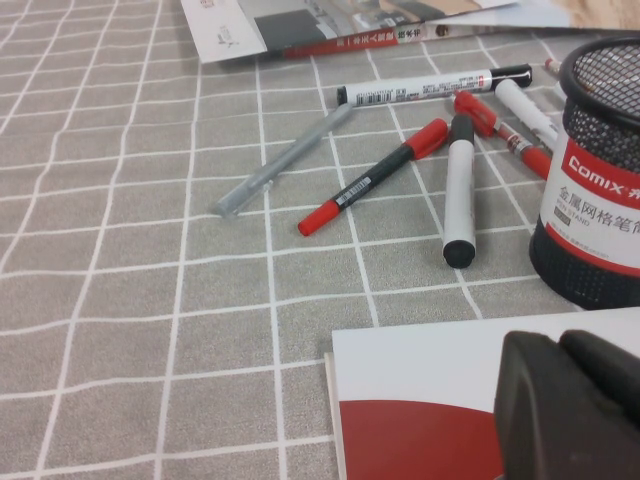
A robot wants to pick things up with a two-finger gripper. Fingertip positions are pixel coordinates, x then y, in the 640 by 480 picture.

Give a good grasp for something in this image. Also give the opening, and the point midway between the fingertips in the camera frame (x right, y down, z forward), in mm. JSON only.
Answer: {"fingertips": [[369, 157], [494, 178]], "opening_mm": 79, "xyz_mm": [72, -51, 379]}

